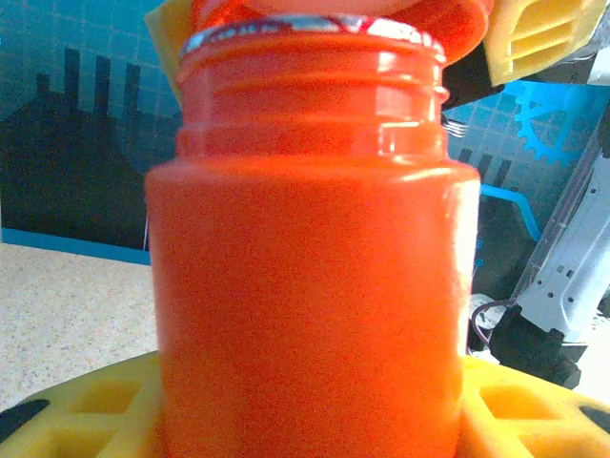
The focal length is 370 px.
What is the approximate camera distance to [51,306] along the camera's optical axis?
0.47 metres

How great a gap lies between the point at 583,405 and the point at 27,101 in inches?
28.13

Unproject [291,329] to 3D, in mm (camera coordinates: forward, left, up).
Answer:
(50, 2, -14)

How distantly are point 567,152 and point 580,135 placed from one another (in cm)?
3.5

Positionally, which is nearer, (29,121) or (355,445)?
(355,445)

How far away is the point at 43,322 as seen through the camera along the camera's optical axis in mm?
437

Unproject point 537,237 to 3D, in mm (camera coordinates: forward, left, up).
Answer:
(752, -475, -18)

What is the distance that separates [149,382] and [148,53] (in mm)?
599

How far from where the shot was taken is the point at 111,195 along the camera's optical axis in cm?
62.3

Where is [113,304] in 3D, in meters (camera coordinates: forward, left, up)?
(0.498, 0.258, -0.103)

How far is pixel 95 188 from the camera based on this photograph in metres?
0.62

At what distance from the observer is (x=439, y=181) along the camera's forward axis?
2.04 inches

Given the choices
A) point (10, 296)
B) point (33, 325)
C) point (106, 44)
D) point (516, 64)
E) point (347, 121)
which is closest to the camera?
point (347, 121)

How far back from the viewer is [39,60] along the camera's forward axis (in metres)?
0.54

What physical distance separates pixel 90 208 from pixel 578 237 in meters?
0.70

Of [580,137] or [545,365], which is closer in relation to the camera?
[545,365]

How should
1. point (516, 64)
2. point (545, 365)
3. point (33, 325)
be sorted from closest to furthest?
point (516, 64) → point (545, 365) → point (33, 325)

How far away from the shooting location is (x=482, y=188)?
2.296 ft

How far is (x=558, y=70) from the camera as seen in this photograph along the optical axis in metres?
0.21

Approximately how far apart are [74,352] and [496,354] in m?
0.48

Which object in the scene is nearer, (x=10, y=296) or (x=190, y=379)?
(x=190, y=379)

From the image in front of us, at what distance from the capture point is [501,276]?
2.551 feet

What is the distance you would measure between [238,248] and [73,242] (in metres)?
0.71
